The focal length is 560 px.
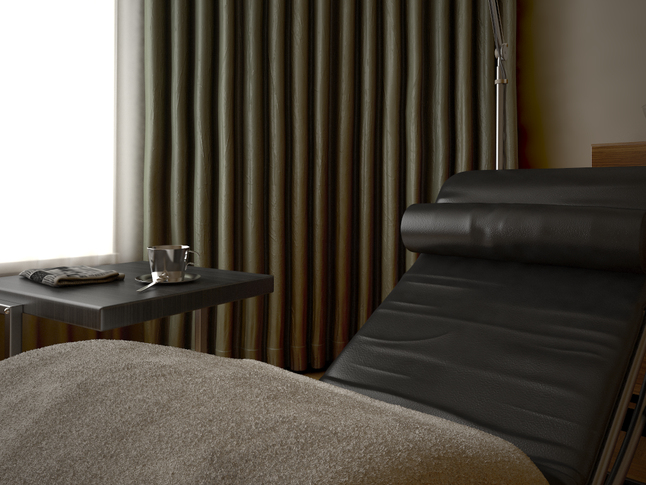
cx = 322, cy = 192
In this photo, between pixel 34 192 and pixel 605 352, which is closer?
pixel 605 352

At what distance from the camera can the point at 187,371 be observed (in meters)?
0.69

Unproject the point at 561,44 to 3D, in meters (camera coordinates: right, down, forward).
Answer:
(1.01, -0.62, 2.35)

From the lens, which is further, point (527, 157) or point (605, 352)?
point (527, 157)

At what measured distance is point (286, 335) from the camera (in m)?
2.28

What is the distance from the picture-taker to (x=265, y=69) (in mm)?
2283

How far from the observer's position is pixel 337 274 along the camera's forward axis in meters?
2.30

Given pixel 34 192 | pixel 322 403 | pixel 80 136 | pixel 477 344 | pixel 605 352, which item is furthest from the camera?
pixel 80 136

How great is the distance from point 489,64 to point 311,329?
1297mm

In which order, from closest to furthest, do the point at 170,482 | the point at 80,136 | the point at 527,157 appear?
the point at 170,482 < the point at 80,136 < the point at 527,157

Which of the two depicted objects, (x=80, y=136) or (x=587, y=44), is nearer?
(x=80, y=136)

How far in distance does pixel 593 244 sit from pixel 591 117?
1328 mm

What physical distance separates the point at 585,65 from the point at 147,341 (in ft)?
6.85

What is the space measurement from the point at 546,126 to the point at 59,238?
2.00m

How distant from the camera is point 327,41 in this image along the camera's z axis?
2.25 meters

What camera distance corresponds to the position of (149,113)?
220 centimetres

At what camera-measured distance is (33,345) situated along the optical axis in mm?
1948

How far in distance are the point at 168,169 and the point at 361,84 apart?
2.84ft

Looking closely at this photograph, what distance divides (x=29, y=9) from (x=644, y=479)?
2.37 meters

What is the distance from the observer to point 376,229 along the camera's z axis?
2.37 m

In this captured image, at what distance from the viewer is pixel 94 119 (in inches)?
83.0

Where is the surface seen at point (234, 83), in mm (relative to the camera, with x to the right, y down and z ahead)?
(-353, -435, 2221)

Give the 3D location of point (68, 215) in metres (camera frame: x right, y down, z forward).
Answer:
(-0.93, 0.09, 2.04)
